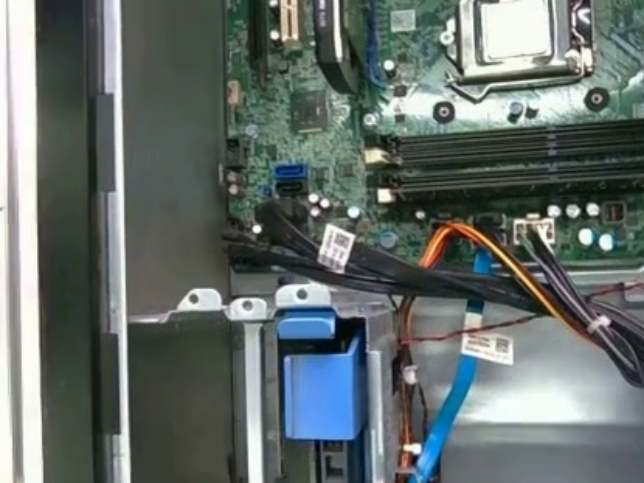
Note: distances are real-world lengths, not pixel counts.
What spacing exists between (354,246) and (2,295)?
266 millimetres

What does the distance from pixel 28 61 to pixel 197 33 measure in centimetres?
16.0

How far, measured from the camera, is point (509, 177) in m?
0.312

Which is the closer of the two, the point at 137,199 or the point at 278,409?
the point at 278,409

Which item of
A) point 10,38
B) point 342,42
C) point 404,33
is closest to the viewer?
point 342,42

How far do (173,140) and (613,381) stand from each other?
253 mm

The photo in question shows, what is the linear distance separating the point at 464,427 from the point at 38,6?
27.6cm

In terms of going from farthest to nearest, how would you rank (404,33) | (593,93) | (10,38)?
(10,38) > (404,33) > (593,93)

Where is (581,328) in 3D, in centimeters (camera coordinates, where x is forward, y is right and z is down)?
(25.4, 10.8, 3.6)

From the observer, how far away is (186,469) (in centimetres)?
27.6

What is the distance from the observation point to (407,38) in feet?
1.107

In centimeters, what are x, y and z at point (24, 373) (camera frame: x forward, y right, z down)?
(39.4, -19.4, 8.6)

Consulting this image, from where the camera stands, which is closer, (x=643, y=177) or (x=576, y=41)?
(x=643, y=177)

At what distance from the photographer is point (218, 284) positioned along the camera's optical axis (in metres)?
0.330

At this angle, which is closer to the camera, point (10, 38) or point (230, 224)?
point (230, 224)

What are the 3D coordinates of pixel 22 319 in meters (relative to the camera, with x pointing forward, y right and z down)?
(0.397, -0.196, 0.051)

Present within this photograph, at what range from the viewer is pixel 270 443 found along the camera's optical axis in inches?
7.73

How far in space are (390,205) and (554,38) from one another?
117mm

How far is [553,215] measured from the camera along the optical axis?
0.993ft

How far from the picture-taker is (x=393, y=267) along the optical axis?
0.259 m

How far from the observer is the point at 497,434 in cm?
32.6

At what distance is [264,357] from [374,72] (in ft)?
0.603

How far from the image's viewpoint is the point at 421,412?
1.011ft
